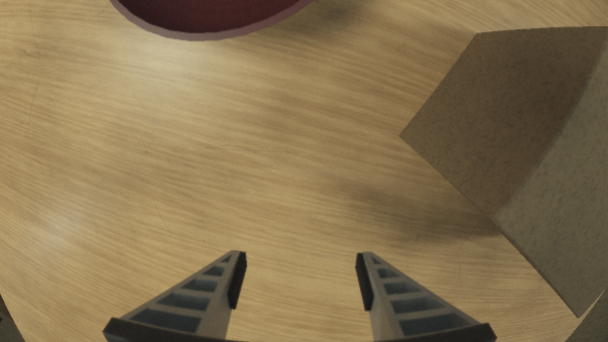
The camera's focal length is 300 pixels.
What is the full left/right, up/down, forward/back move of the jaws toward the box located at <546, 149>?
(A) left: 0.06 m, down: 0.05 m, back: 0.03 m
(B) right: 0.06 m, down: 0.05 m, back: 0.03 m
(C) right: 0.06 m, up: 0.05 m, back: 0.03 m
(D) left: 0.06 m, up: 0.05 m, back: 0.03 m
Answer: C
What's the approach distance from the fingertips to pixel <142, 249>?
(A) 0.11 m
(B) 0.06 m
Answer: B
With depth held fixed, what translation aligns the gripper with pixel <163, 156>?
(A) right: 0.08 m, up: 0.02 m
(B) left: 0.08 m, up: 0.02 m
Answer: B
